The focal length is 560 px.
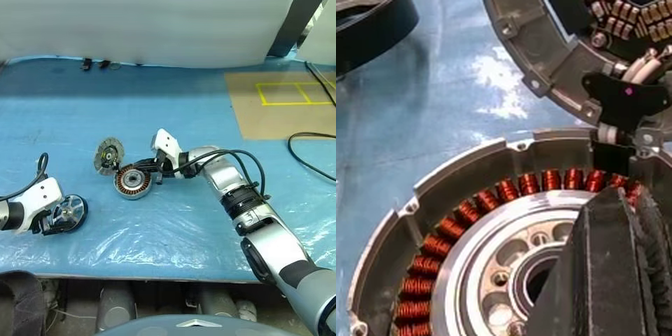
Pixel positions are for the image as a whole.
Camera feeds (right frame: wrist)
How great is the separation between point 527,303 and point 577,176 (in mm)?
40

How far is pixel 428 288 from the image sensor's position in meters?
0.14

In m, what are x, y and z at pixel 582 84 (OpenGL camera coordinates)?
(0.021, 0.022, -0.148)

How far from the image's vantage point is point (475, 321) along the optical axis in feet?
0.42

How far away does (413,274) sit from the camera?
5.66 inches

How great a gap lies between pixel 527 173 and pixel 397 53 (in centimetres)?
11.8

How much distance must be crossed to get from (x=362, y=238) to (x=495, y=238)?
0.06m

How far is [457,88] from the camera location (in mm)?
227

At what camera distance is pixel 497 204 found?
0.15 meters

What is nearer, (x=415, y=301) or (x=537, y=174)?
(x=415, y=301)

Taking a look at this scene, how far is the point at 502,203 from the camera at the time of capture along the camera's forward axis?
0.15 meters

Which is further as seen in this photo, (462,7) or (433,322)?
(462,7)

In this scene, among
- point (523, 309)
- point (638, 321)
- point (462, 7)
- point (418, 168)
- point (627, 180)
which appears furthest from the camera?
point (462, 7)

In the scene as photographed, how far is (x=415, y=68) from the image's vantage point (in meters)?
0.24

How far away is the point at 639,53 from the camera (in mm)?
141

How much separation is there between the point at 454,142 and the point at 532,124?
29 mm

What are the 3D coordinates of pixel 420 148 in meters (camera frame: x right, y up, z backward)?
(-0.030, 0.007, -0.206)

